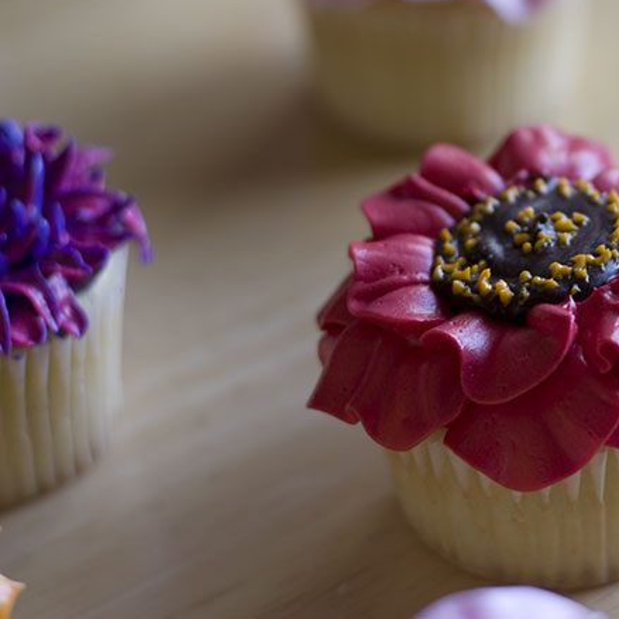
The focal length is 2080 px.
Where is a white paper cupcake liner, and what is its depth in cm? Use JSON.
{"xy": [560, 512], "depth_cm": 33.0}
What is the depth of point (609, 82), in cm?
46.5
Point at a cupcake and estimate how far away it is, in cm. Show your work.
Pixel: (546, 350)
Endpoints: (466, 566), (618, 168)
Span in pixels = sqrt((618 - 466)**2 + (566 - 168)**2) = 426 px
Actual span ~ 6.7 cm
Distance from the camera = focal length * actual span / span in pixels = 2080 * 6.7 / 426 = 32.7 cm
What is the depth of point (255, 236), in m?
0.420
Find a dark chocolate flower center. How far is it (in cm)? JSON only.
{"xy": [536, 248], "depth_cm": 33.1}
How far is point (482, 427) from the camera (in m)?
0.317
